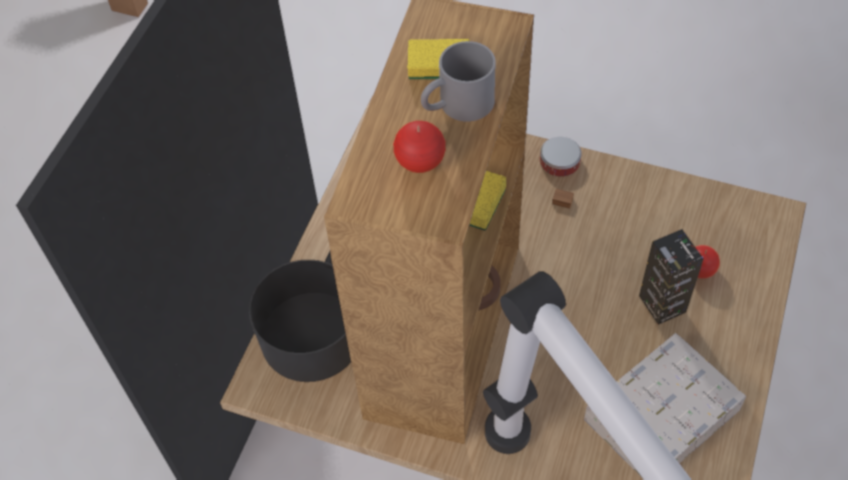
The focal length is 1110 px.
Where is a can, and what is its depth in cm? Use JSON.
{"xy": [560, 156], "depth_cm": 227.5}
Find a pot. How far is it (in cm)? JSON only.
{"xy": [301, 321], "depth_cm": 211.5}
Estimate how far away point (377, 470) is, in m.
2.80
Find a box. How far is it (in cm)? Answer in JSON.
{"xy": [676, 398], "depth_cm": 193.9}
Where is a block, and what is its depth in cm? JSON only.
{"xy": [562, 198], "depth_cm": 223.5}
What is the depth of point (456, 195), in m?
1.48
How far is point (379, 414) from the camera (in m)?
1.96
